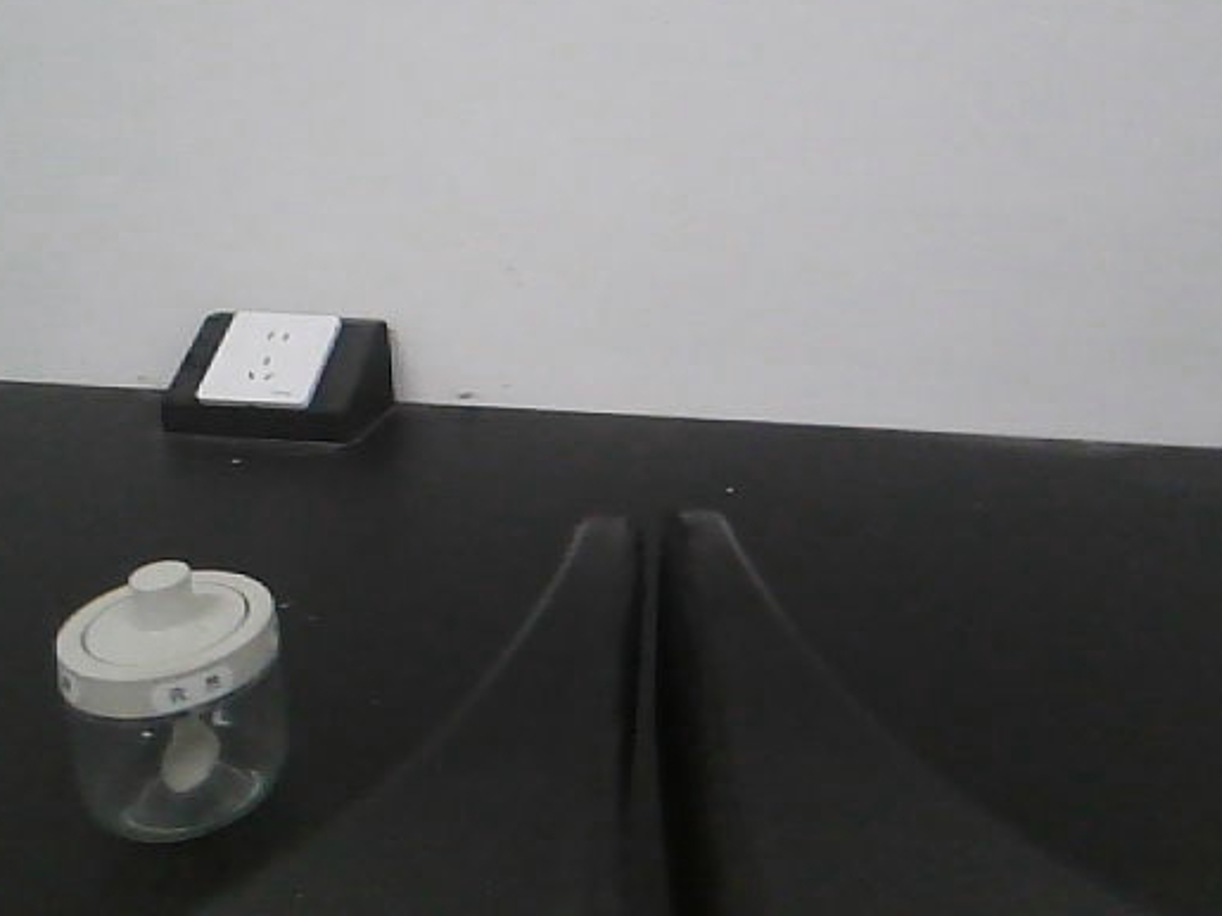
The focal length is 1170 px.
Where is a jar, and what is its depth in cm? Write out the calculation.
Location: (172, 691)
Edges: (159, 563), (186, 837)
Size in the image = sqrt((186 - 159)^2 + (837 - 563)^2) = 275 px
Actual size: about 10.5 cm
Distance from the camera = focal length * actual size / size in the image = 1170 * 10.5 / 275 = 44.7 cm
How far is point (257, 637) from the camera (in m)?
0.46
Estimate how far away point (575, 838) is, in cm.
6.7
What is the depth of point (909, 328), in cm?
86.0
